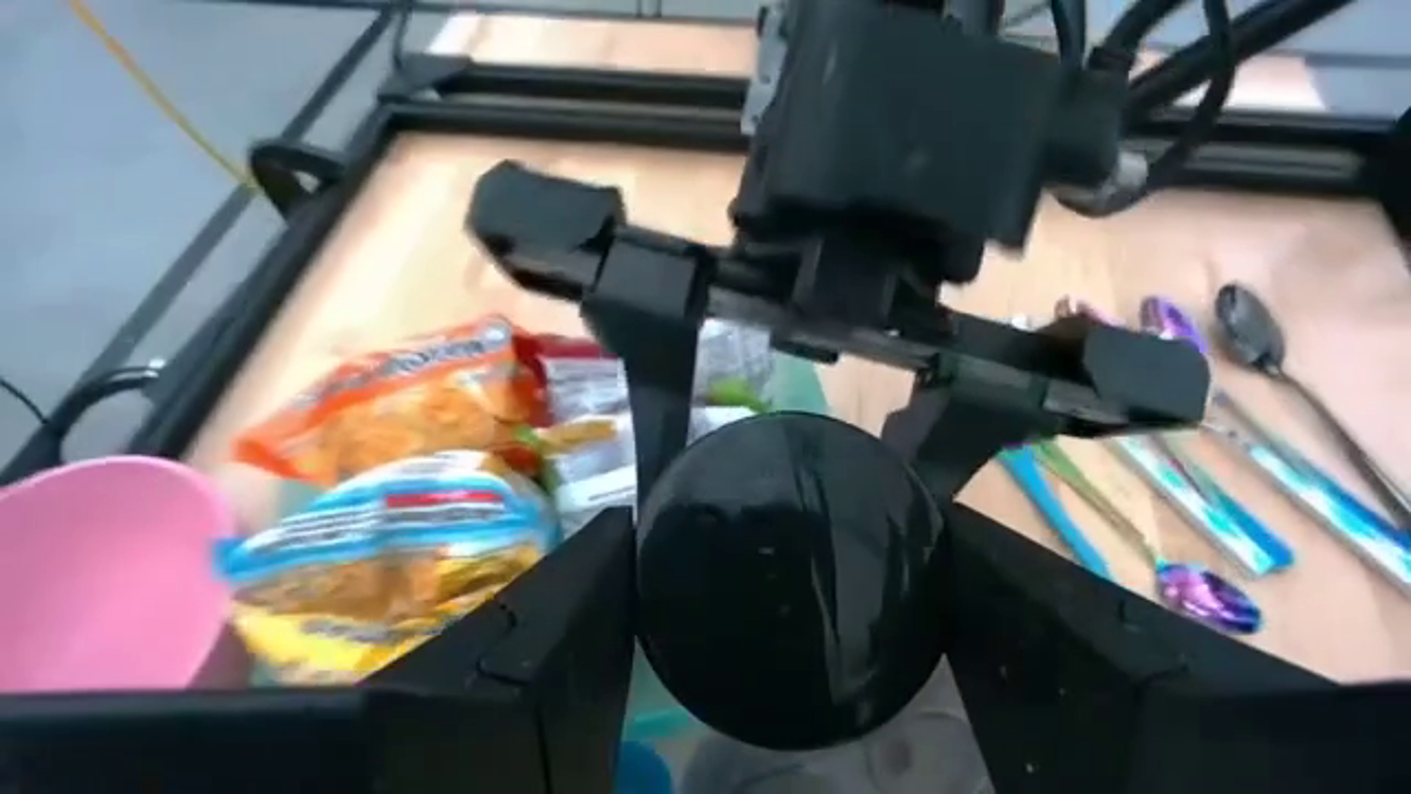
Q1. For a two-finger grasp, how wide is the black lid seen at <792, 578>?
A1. approximately 36 millimetres

